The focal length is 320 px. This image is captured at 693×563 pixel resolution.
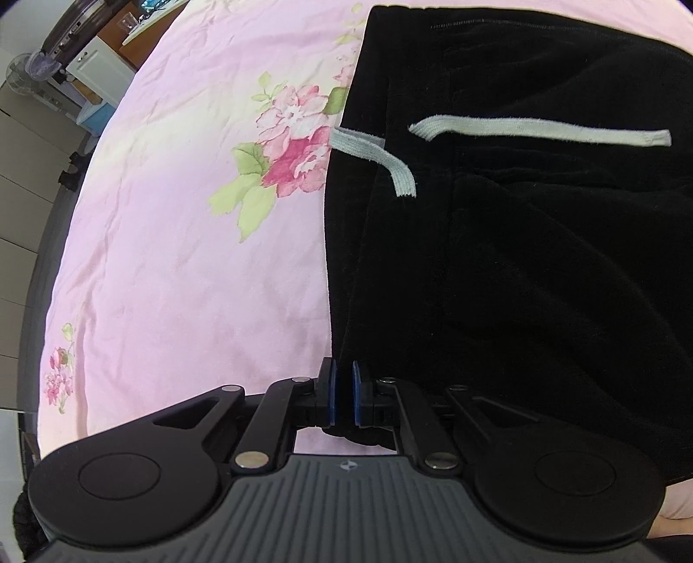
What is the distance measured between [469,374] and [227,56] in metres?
0.443

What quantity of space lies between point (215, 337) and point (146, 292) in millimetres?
94

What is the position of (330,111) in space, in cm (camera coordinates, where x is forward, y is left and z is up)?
(23.6, 1.7, 14.3)

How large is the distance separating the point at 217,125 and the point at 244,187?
0.334 feet

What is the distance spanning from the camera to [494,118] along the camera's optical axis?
0.618 ft

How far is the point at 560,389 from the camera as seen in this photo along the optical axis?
0.426ft

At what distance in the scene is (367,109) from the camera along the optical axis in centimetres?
21.9

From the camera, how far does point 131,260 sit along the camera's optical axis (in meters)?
0.261

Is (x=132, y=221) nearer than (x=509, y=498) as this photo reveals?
No

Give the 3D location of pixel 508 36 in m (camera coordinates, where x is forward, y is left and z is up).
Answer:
(0.202, -0.145, 0.230)

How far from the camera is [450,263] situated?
0.520 feet

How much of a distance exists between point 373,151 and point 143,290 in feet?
0.738

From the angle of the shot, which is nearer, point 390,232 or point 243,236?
point 390,232

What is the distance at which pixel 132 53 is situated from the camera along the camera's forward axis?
929mm

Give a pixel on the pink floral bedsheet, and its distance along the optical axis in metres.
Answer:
(195, 195), 0.258 metres

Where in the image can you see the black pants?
[520,238]

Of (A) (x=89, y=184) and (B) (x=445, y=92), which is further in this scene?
(A) (x=89, y=184)

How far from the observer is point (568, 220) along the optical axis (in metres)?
0.150

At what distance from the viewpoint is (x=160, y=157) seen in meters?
0.294
